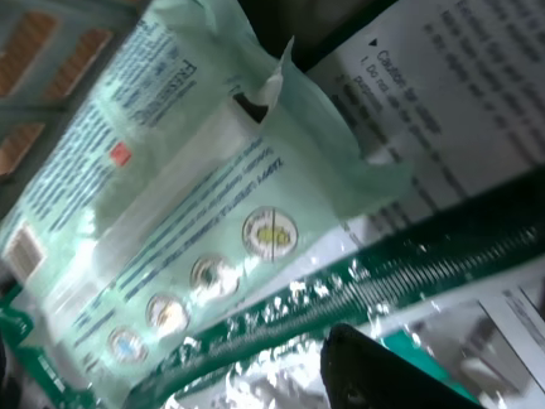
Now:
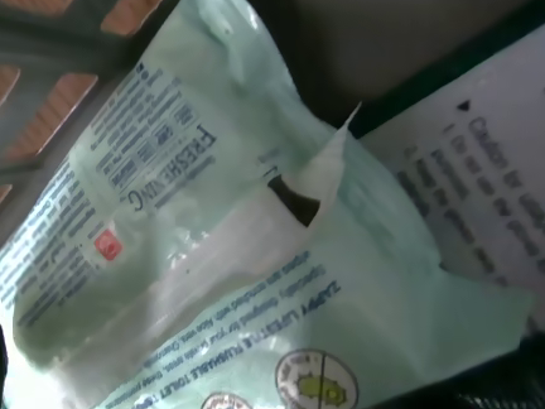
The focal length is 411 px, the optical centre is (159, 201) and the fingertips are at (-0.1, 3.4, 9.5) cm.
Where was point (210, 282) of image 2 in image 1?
[193, 171]
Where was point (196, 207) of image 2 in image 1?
[183, 117]
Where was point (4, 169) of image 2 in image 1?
[38, 110]
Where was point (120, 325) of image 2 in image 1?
[130, 215]
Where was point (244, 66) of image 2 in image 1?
[216, 20]
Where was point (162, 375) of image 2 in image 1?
[162, 252]
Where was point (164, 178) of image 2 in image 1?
[160, 99]
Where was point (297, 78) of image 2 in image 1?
[256, 28]
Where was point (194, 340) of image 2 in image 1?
[185, 220]
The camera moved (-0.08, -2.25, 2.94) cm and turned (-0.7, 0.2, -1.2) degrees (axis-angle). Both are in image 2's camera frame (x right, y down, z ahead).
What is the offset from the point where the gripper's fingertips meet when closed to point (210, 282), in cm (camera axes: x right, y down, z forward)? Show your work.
Same point in image 1: (193, 171)
Lens distortion: small
Without the rotation = (193, 171) rotated by (0.7, -0.2, 1.2) degrees = (192, 167)
Parallax in y = 167 − 282 = -115 px
Pixels from centre = 167 − 201 = -34 px
Depth = (focal length × move down − pixels from centre × move ahead) / parallax = (411 × (-2.25) − (-34) × 2.94) / (-115) = (-924.75 − (-99.96)) / (-115) = -824.79 / (-115) = 7.2 cm
Right of the camera = (x − centre x) × depth / focal length = (210 − 159) × 7.2 / 411 = 0.9 cm
Down from the camera = (y − centre y) × depth / focal length = (282 − 201) × 7.2 / 411 = 1.4 cm
Offset = (right, down, depth) − fingertips = (0.9, 1.4, 7.2) − (-0.1, 3.4, 9.5) = (1.0, -2.0, -2.3) cm
Would the fingertips close on that exact spot? no
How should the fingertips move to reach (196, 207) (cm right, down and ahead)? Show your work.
Same point in image 1: (183, 117)
Lens distortion: small
Without the rotation = (183, 117) rotated by (0.7, -0.2, 1.2) degrees = (183, 112)
Parallax in y = 112 − 207 = -95 px
Pixels from centre = 112 − 201 = -89 px
Depth = (focal length × move down − pixels from centre × move ahead) / parallax = (411 × (-2.25) − (-89) × 2.94) / (-95) = (-924.75 − (-261.66)) / (-95) = -663.09 / (-95) = 7.0 cm
Right of the camera = (x − centre x) × depth / focal length = (196 − 159) × 7.0 / 411 = 0.6 cm
Down from the camera = (y − centre y) × depth / focal length = (207 − 201) × 7.0 / 411 = 0.1 cm
Offset = (right, down, depth) − fingertips = (0.6, 0.1, 7.0) − (-0.1, 3.4, 9.5) = (0.7, -3.3, -2.5) cm
Would the fingertips close on that exact spot? no
